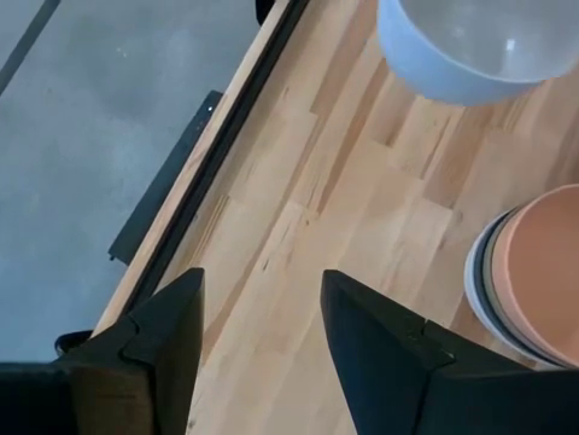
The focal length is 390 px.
**Question:** Find: distance between gripper tips and the white bowl at (471,50).
**Answer:** 31.6 cm

**Question:** If I wanted my jaws lined up with the peach-orange bowl at (554,257), how far would I slide sideways?
**Answer:** Right: 25.3 cm

**Question:** What's the distance to the peach-orange bowl at (554,257) from the camera position?
**Answer:** 31.9 cm

